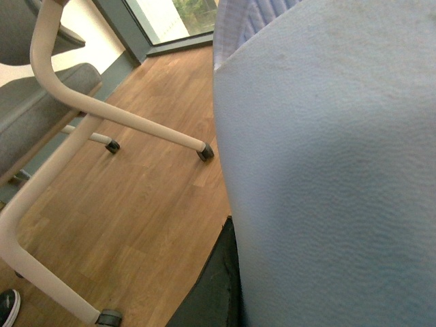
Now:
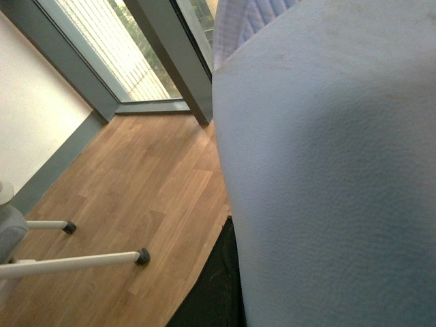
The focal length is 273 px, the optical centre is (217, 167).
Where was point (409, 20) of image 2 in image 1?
moved
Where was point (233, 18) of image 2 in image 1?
moved
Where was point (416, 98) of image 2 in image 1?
out of view
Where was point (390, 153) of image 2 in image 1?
out of view
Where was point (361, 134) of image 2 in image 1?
out of view
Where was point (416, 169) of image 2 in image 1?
out of view
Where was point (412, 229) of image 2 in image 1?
out of view
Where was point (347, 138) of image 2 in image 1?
out of view
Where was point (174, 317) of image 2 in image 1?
on the gripper
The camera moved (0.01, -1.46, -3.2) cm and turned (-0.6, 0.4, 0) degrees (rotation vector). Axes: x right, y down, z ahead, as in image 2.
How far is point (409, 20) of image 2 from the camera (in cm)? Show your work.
Same point in image 1: it moved, so can't triangulate
Estimated depth ≈ 6.3 cm
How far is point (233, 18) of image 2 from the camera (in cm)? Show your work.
Same point in image 1: it moved, so can't triangulate
Estimated depth ≈ 8.3 cm
